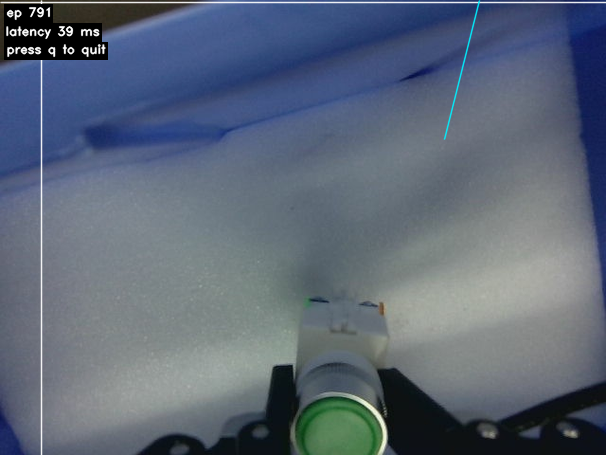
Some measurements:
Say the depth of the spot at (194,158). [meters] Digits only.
0.194
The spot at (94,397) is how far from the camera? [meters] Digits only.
0.219
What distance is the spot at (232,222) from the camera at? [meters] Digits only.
0.201
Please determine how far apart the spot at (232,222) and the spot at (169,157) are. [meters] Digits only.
0.039
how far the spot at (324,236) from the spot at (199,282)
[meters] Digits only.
0.063
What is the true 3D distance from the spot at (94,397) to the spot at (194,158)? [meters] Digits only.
0.132
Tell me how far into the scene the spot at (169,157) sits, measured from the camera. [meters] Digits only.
0.194
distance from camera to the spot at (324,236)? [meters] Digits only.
0.202
